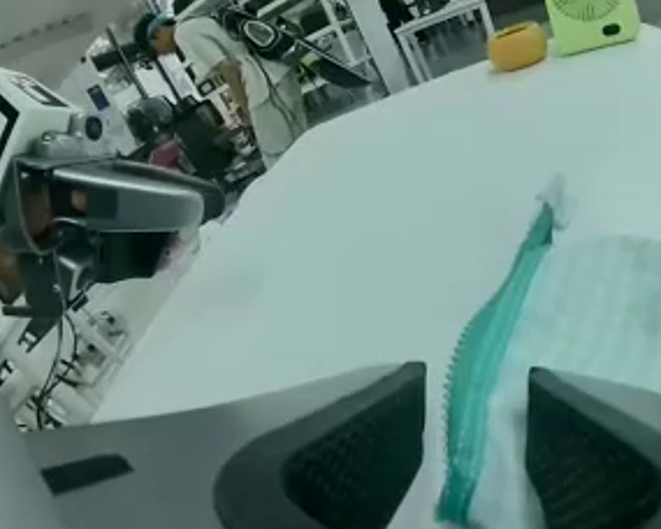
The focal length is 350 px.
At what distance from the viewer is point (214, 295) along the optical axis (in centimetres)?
38.8

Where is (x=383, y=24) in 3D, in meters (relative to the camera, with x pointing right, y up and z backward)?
(0.369, 2.364, -3.026)

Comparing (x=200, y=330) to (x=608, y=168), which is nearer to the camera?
(x=608, y=168)

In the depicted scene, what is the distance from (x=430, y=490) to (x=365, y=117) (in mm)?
604

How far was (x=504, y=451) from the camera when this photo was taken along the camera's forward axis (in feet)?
0.401

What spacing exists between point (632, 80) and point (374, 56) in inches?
137.68

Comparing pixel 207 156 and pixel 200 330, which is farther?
pixel 207 156

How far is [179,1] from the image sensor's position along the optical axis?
319.5 cm

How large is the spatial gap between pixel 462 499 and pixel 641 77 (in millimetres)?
403

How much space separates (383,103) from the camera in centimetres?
64.0

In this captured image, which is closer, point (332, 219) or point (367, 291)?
point (367, 291)

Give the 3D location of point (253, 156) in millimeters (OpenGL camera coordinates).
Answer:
(-845, 1101, -3793)

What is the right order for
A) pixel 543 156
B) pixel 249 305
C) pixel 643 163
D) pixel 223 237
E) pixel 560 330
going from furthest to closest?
1. pixel 223 237
2. pixel 249 305
3. pixel 543 156
4. pixel 643 163
5. pixel 560 330

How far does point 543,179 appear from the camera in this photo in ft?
0.718

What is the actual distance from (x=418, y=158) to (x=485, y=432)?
0.298 metres

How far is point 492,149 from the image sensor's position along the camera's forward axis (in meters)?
0.290

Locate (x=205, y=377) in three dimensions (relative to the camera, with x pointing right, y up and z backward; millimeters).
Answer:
(-100, -87, -292)

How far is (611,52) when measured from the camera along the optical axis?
11.88 inches

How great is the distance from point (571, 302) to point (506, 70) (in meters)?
0.457

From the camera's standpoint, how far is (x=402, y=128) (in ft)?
1.521

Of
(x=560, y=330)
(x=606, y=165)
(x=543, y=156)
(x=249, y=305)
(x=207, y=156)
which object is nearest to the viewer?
(x=560, y=330)

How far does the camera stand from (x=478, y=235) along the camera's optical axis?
0.725 feet

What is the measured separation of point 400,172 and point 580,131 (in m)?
0.190
